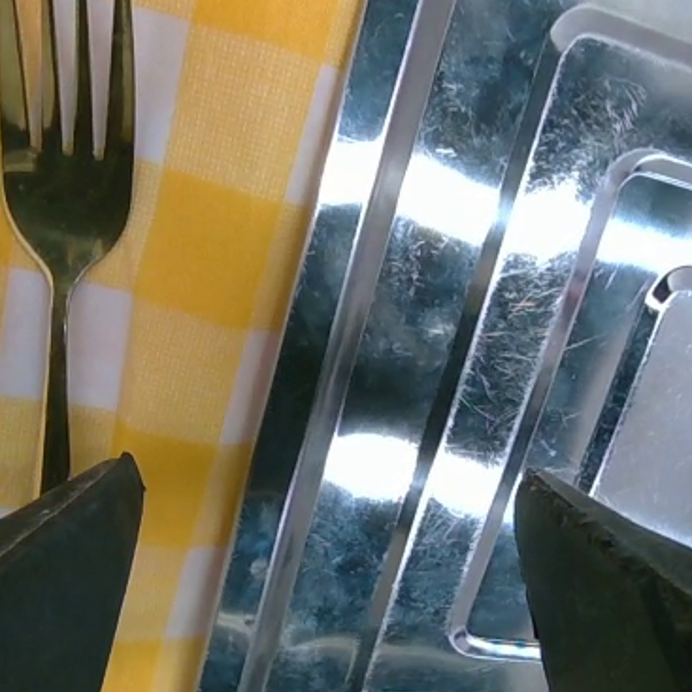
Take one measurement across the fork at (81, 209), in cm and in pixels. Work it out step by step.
Physical size: about 2.2 cm
Edges: (8, 211), (128, 208)
Apparent size = sqrt((128 - 8)^2 + (211 - 208)^2) = 120 px
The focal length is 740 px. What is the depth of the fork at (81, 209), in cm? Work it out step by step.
Depth = focal length * physical size / apparent size = 740 * 2.2 / 120 = 13.6 cm
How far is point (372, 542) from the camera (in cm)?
17.5
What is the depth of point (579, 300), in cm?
16.4
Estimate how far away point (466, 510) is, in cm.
17.7
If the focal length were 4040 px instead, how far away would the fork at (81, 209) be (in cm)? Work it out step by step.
Depth = focal length * physical size / apparent size = 4040 * 2.2 / 120 = 74.1 cm
